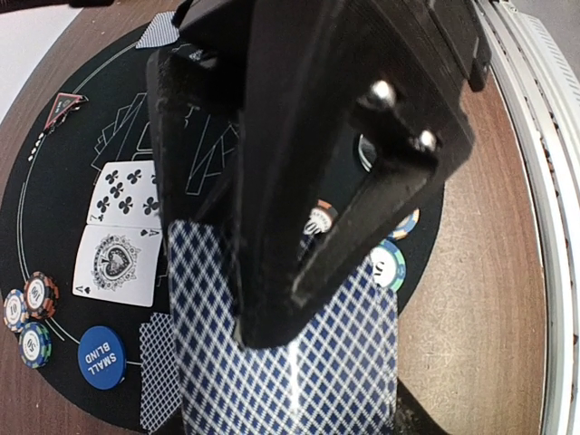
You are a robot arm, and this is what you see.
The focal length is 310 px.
(1) Quick one: depth of the surface at 96,413?
(A) 16.8 centimeters
(B) 8.0 centimeters
(C) 5.5 centimeters
(D) 11.6 centimeters
Solution: (A) 16.8 centimeters
(2) Find the depth of the surface at 144,278.
(A) 20.2 centimeters
(B) 4.5 centimeters
(C) 9.5 centimeters
(D) 2.1 centimeters
Solution: (A) 20.2 centimeters
(3) depth of the surface at 257,298
(A) 2.9 centimeters
(B) 6.0 centimeters
(C) 1.4 centimeters
(D) 0.7 centimeters
Solution: (B) 6.0 centimeters
(4) Kindly provide the distance between the surface at 314,417 and the surface at 257,298.
(A) 2.5 centimeters
(B) 3.6 centimeters
Solution: (B) 3.6 centimeters
(5) The surface at 515,401 nearer to the lens than the surface at 314,417?
(A) No
(B) Yes
Solution: (A) No
(6) How much distance separates the camera from the surface at 430,208?
(A) 59.1 centimeters
(B) 34.8 centimeters
(C) 100.4 centimeters
(D) 20.5 centimeters
Solution: (D) 20.5 centimeters
(7) distance the surface at 515,401 and the surface at 430,208
(A) 15.5 centimeters
(B) 10.9 centimeters
(C) 7.7 centimeters
Solution: (A) 15.5 centimeters
(8) Between the surface at 485,275 and the surface at 144,278, what's the distance?
(A) 24.5 centimeters
(B) 35.3 centimeters
(C) 50.9 centimeters
(D) 17.0 centimeters
Solution: (A) 24.5 centimeters
